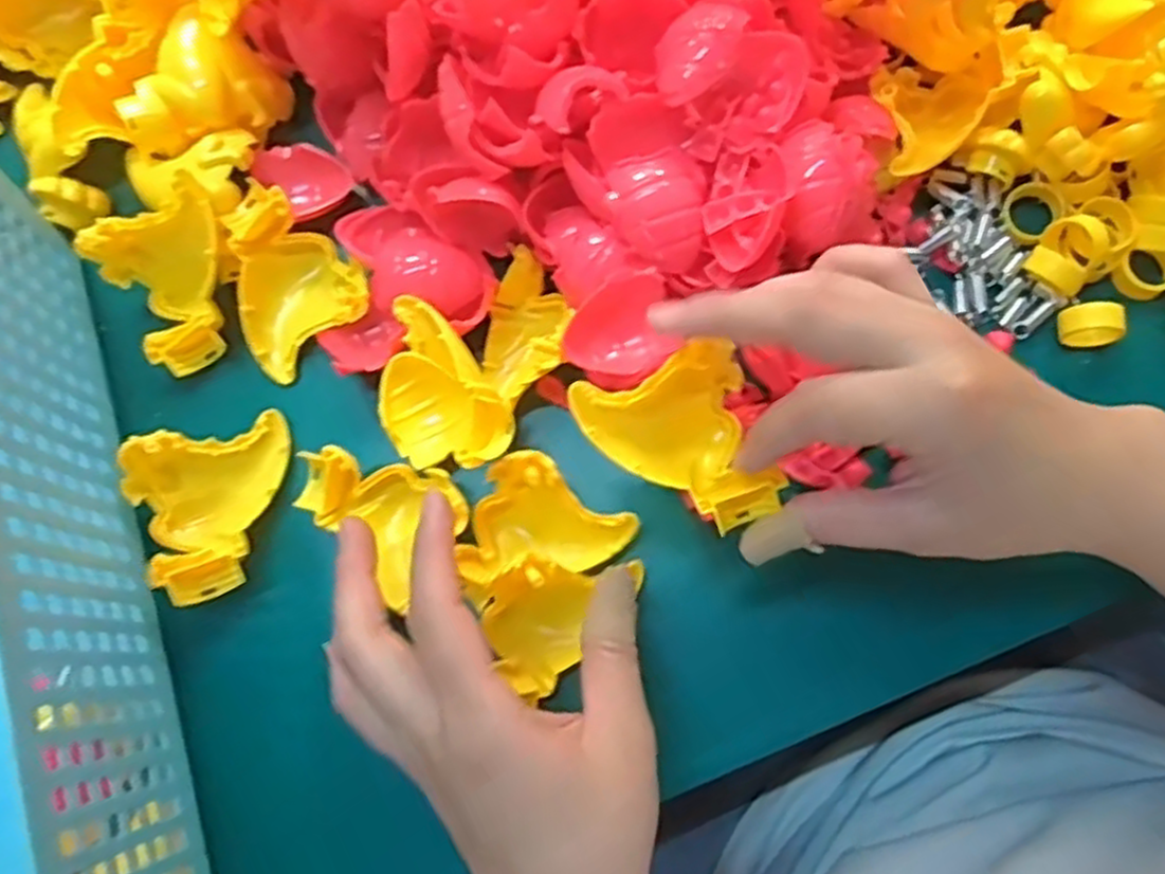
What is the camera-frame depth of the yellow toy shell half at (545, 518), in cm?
31.3
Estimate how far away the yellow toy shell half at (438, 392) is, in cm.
32.0
